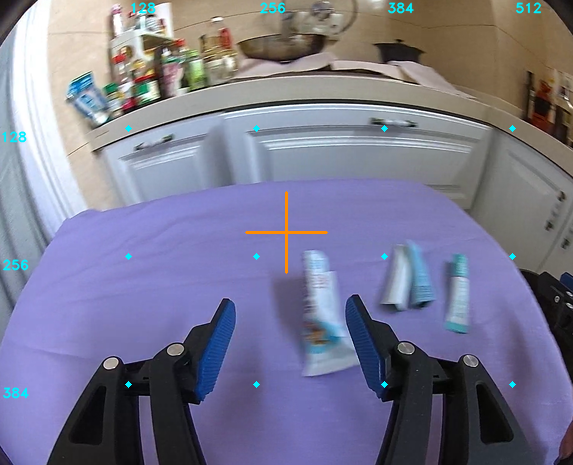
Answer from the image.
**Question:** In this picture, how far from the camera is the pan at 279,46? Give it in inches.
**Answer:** 21.4 in.

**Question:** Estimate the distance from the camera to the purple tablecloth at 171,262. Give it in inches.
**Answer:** 9.9 in.

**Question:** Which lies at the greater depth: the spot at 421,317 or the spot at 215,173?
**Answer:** The spot at 215,173.

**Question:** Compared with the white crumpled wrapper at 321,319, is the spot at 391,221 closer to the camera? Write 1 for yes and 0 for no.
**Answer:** 0

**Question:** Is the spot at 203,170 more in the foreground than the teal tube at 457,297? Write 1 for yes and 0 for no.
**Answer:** 0

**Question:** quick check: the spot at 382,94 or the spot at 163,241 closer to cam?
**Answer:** The spot at 163,241.

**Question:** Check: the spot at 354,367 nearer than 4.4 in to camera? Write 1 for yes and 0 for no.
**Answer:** 0

